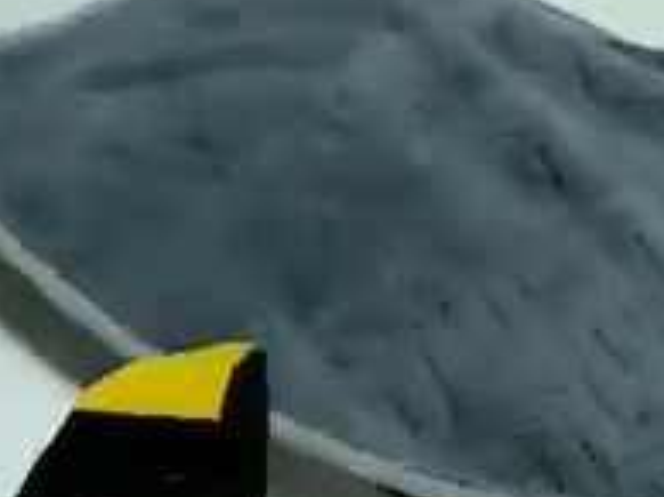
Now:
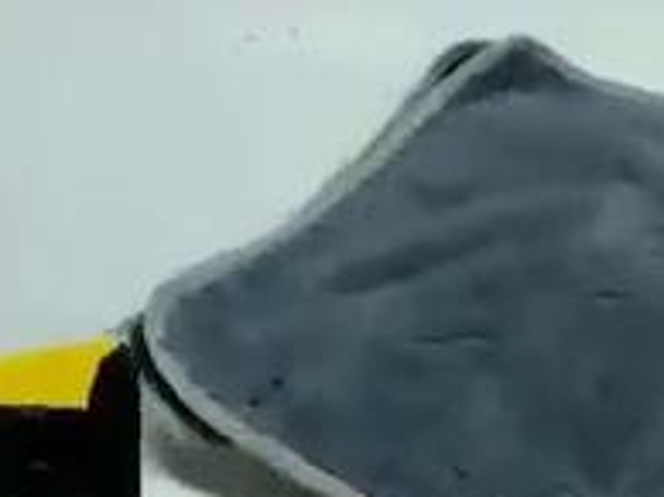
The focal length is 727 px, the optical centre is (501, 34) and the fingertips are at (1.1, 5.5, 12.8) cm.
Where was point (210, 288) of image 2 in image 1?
out of view
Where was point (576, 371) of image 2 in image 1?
[300, 204]
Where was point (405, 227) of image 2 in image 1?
[164, 40]
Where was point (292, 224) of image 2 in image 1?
[61, 21]
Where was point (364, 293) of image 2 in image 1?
[109, 93]
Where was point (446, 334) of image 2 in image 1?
[177, 145]
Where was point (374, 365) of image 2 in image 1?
[101, 162]
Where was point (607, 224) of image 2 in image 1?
[365, 70]
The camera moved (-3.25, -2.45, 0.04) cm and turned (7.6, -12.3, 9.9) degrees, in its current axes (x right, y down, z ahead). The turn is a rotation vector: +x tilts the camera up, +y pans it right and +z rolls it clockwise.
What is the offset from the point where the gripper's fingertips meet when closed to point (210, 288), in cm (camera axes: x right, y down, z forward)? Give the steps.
Match in image 1: out of view, so can't triangulate
Depth: about 26.0 cm
Right of the camera: about -11.6 cm
Down from the camera: about 10.1 cm
Offset = (right, down, depth) - fingertips = (-11.6, 10.1, 26.0) - (1.1, 5.5, 12.8) = (-12.7, 4.6, 13.2) cm
Between the fingers? no
